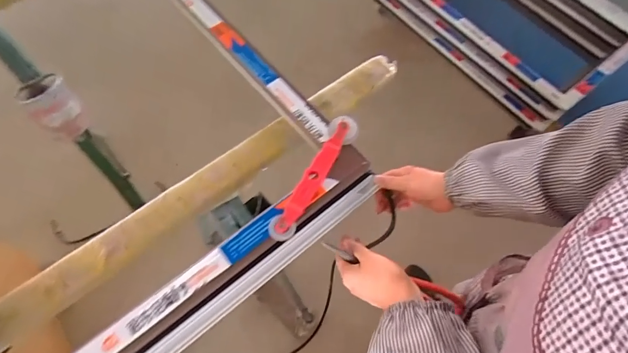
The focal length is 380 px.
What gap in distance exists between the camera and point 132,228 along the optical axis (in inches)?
21.68

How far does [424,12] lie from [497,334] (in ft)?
4.917

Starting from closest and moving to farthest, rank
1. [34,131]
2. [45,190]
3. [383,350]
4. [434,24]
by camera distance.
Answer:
[383,350] → [34,131] → [45,190] → [434,24]

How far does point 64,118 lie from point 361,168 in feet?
2.626

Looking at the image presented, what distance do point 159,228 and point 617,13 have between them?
2047mm

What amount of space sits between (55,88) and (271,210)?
73.6 cm

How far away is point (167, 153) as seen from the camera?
195.7 cm

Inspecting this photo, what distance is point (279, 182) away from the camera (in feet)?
2.881

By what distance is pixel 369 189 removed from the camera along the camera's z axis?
59.8cm

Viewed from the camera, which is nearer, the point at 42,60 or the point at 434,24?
the point at 42,60

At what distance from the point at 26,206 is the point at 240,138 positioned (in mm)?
1080

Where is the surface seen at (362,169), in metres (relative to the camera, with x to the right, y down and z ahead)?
(0.068, -0.010, 0.536)

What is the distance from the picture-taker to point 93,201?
1.423 metres

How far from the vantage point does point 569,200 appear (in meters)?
0.424

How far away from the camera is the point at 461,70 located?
1671mm

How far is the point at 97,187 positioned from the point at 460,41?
155.0cm

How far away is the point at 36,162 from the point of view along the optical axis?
4.224 feet

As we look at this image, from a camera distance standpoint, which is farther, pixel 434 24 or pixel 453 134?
pixel 453 134

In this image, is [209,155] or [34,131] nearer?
[34,131]

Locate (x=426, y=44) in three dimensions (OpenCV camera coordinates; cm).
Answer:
(50.1, -59.1, 168.1)

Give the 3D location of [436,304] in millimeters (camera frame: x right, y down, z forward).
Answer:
(135, 142, 415)

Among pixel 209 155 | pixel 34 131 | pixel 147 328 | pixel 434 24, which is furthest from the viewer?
pixel 209 155

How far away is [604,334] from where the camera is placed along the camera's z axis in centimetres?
20.8
